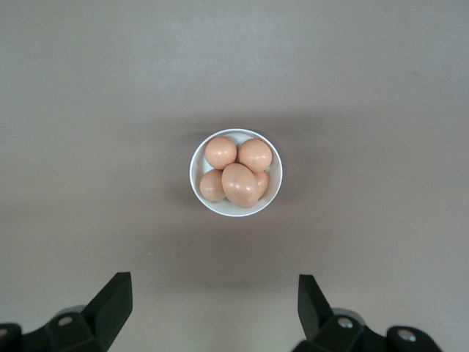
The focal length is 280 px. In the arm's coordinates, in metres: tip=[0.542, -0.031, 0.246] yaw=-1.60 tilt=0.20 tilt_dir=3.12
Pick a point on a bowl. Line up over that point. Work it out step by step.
Bowl: at (229, 208)
Spot straight below the gripper: (225, 178)
Gap right in the picture ~ 0.003 m
Gap up in the picture ~ -0.054 m
Picture right, in the arm's axes = (cos(yaw), sin(yaw)) = (cos(-1.60), sin(-1.60)) = (-0.029, -1.000)
Picture up, in the arm's axes = (-sin(yaw), cos(yaw)) = (1.000, -0.029)
Move = gap right * picture right + gap up * picture up = 0.003 * (-0.029, -1.000) + (-0.054) * (1.000, -0.029) = (-0.054, -0.001) m
New position = tip + move = (0.542, -0.031) + (-0.054, -0.001) = (0.488, -0.032) m
Length of the move = sqrt((-0.054)**2 + (-0.001)**2) = 0.054 m
Lined up to begin with (within 0.02 m)? 0.054 >= 0.02, so no
